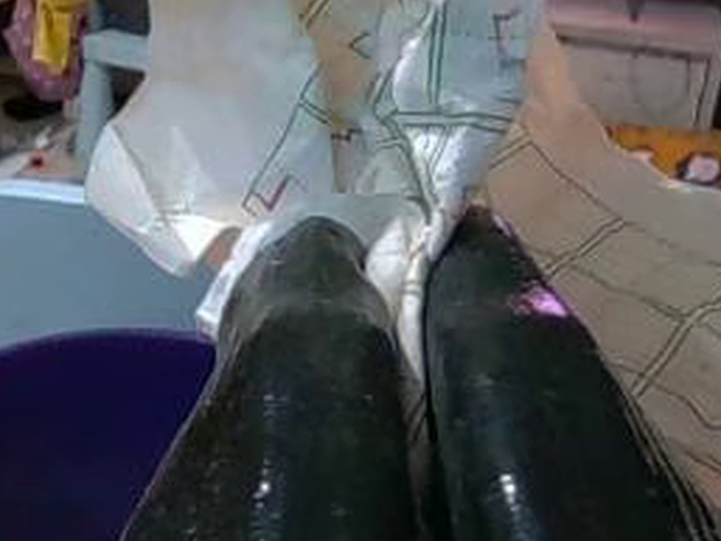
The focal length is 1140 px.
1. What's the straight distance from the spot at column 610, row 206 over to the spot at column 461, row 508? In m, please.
0.080 m
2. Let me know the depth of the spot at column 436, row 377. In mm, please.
74 mm
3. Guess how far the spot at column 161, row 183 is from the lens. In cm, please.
13.9 cm
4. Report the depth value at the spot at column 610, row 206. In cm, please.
13.8 cm
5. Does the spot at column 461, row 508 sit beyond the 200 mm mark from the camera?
No
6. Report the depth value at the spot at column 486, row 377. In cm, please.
6.9 cm
